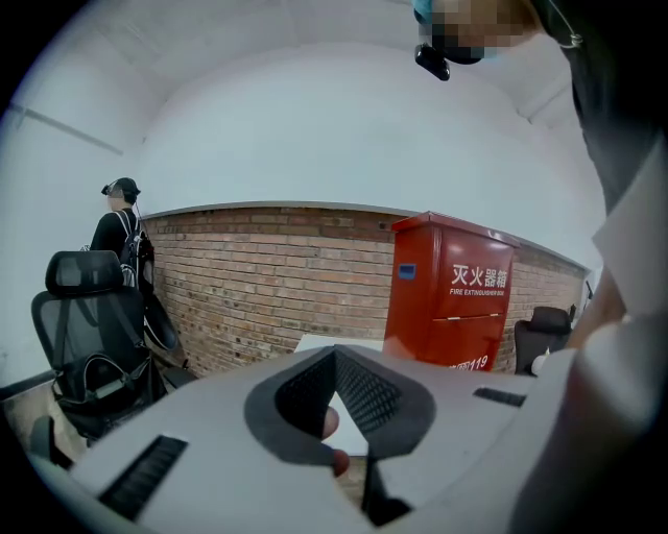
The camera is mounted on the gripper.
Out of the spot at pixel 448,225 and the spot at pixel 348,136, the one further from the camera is the spot at pixel 348,136.
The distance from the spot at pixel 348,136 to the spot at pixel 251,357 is 142 cm.
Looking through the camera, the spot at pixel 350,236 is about 82 cm away.
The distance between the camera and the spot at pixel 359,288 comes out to 82 cm.
